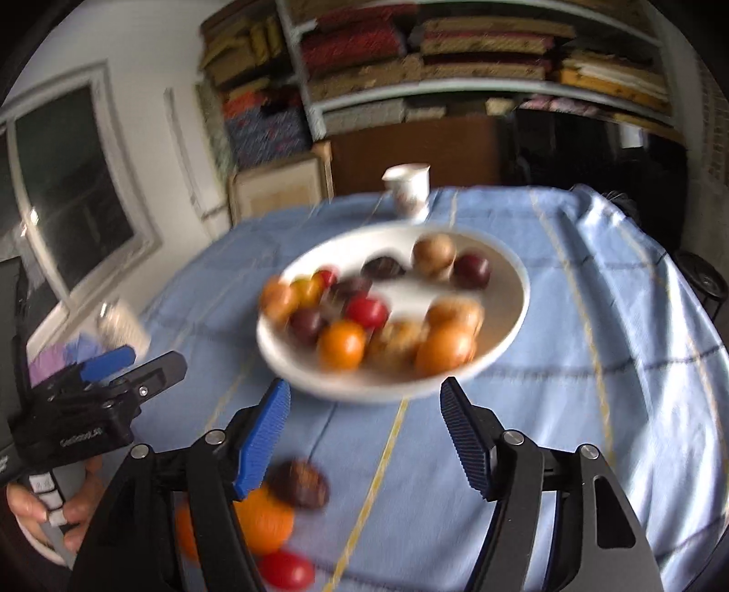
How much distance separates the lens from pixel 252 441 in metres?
0.072

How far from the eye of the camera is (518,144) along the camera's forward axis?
0.850 meters

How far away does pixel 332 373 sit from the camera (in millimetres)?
210

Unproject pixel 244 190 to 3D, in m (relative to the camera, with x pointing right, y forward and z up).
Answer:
(-0.686, 1.369, 0.676)

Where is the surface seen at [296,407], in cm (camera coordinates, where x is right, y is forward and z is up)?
(-5.6, 21.0, -7.7)

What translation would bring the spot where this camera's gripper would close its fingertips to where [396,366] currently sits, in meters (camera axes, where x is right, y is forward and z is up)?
(0.019, 0.063, -0.002)

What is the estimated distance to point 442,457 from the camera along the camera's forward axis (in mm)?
157

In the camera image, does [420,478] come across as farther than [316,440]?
No

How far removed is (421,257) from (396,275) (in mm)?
34

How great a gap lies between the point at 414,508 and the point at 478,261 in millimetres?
215

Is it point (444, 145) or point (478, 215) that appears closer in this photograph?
point (478, 215)

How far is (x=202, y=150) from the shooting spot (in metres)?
1.199

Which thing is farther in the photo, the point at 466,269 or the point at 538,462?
the point at 466,269

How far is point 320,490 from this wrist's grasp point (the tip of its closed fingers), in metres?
0.074

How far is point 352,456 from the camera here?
0.561ft

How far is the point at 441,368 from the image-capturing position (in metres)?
0.168

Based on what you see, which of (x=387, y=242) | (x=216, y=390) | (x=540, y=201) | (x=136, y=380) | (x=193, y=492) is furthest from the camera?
(x=540, y=201)

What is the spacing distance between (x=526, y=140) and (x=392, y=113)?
60.3 centimetres

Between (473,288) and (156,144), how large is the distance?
1580 mm

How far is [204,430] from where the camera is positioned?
204 millimetres

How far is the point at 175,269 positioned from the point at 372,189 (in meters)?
1.088

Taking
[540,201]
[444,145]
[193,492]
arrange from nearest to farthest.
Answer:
[193,492]
[540,201]
[444,145]

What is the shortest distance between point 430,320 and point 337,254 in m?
0.182

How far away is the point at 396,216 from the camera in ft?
1.576

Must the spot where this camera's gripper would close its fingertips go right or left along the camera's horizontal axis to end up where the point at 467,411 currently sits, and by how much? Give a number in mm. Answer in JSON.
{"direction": "right", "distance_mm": 36}

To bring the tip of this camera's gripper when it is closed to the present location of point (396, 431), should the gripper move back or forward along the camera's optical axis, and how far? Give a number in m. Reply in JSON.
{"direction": "forward", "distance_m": 0.051}

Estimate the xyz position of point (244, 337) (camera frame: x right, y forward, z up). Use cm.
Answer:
(-13.8, 29.6, -3.0)
